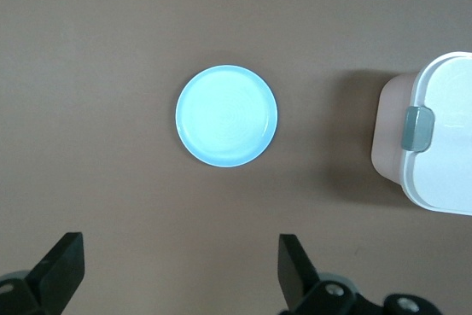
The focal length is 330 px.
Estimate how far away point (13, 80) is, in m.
0.60
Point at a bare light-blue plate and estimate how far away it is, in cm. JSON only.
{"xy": [226, 115], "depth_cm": 61.9}
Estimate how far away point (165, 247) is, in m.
0.64
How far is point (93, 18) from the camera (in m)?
0.60
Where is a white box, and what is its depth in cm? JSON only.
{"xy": [442, 166], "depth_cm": 48.4}
